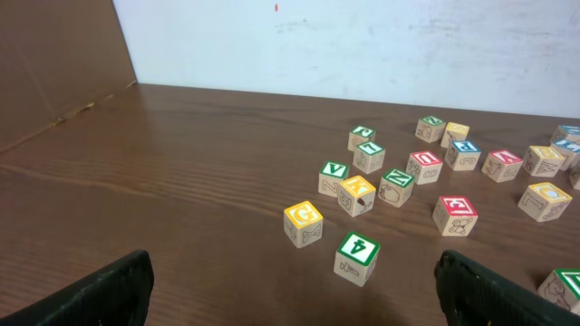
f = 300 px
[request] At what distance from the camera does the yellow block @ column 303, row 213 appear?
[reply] 296 mm
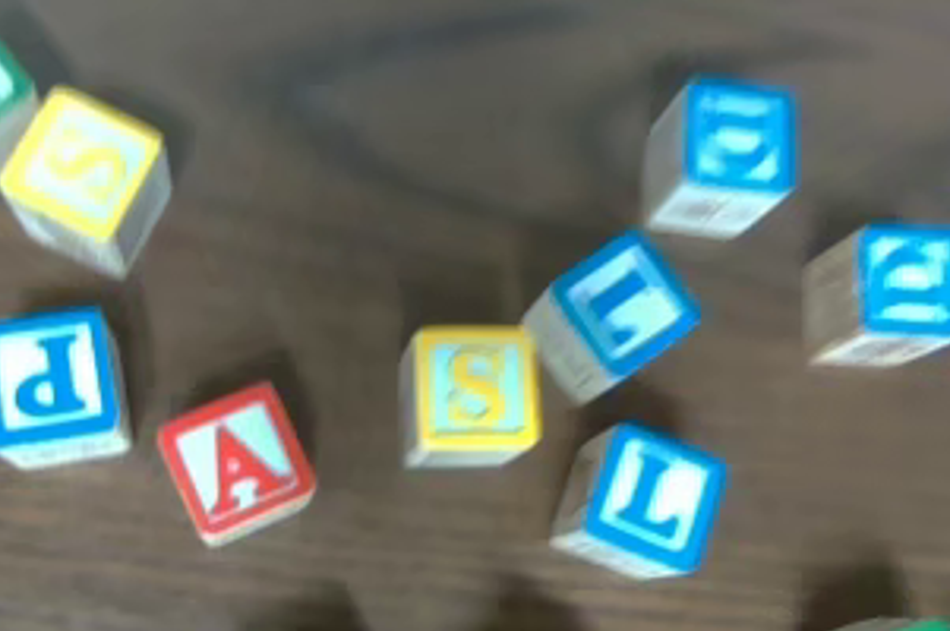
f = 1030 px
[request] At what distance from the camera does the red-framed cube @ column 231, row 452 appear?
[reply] 241 mm
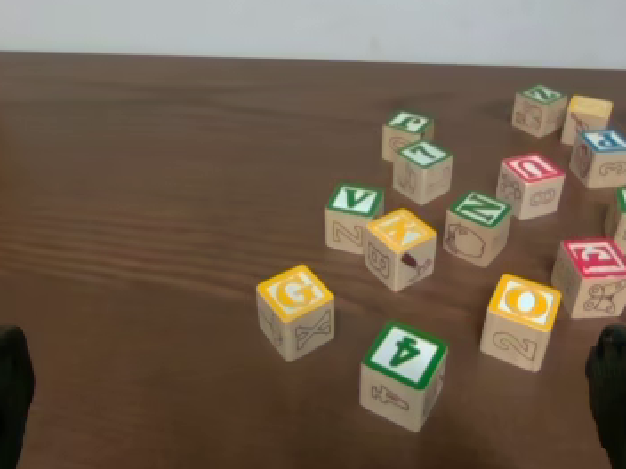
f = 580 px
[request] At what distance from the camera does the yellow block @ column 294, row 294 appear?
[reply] 290 mm
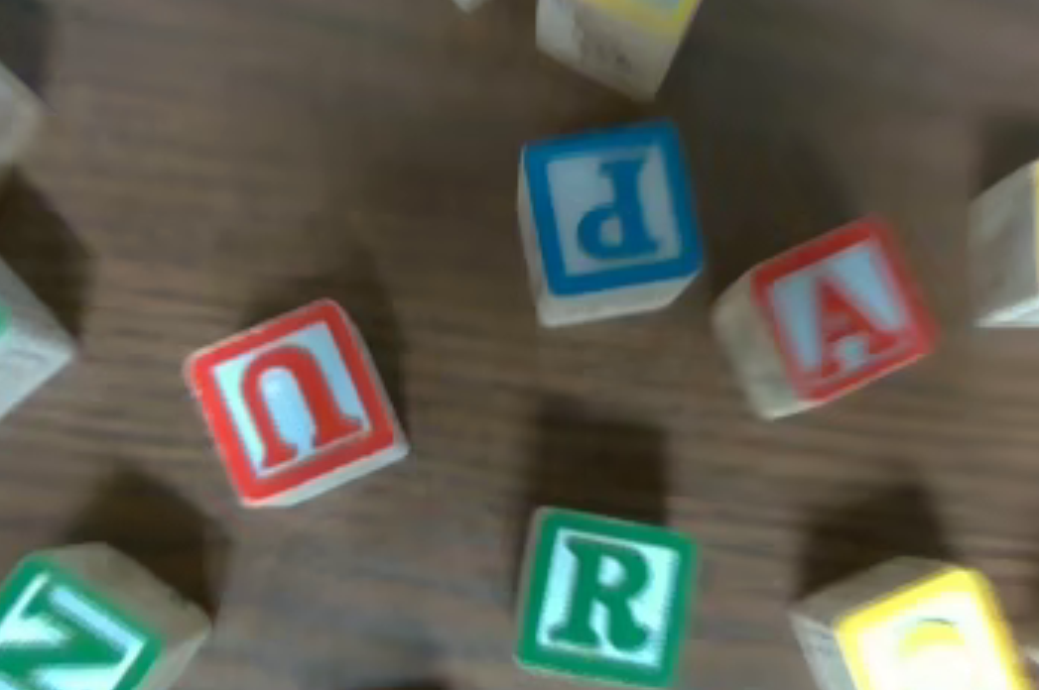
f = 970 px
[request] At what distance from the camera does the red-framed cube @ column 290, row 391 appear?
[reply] 176 mm
